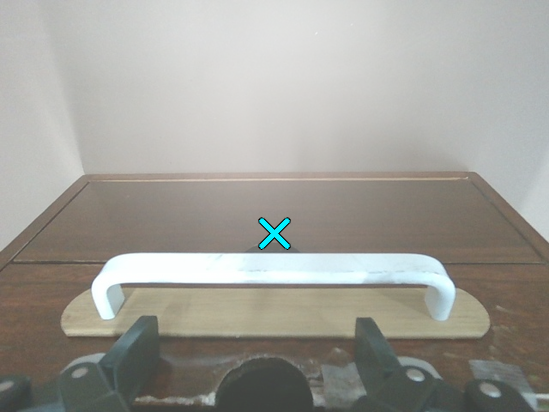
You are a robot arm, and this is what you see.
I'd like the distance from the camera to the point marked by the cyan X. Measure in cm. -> 22.1 centimetres
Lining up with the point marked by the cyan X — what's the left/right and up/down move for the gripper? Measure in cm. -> right: 0.9 centimetres; up: 4.2 centimetres
